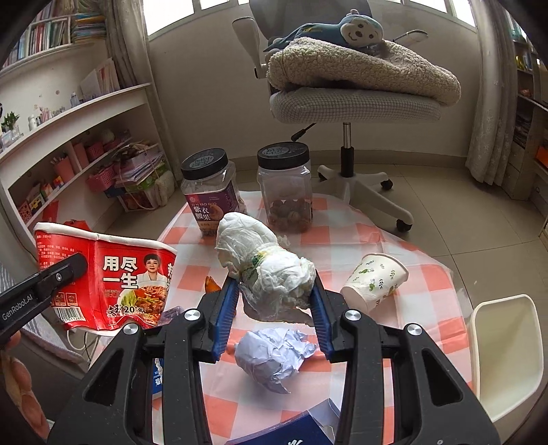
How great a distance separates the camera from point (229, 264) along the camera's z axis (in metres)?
0.104

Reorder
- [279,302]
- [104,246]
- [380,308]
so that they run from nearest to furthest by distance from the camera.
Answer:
[279,302] → [104,246] → [380,308]

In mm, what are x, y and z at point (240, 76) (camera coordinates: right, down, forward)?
(-183, -812, 950)

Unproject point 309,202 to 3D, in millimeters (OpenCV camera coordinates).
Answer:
(65, -40, 389)

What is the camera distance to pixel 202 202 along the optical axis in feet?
1.269

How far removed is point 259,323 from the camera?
0.927ft

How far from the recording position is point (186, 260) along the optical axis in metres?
0.405

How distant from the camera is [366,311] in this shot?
0.241 metres

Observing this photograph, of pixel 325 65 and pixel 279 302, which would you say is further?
pixel 325 65

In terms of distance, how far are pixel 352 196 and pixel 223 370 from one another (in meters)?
0.724

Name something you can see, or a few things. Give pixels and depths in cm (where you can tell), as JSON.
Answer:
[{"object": "crumpled white tissue wad", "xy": [266, 267], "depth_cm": 9.7}, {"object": "white bin", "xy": [507, 355]}, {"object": "crumpled paper ball", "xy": [274, 355], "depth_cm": 18.4}]

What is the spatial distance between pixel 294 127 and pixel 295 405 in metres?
1.223

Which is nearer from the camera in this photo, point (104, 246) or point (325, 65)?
point (104, 246)

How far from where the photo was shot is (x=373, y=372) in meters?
0.047

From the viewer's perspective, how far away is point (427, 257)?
1.047 ft

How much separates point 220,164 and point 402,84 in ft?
1.466

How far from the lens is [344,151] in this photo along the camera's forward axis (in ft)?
2.301

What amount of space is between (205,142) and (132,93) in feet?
1.912
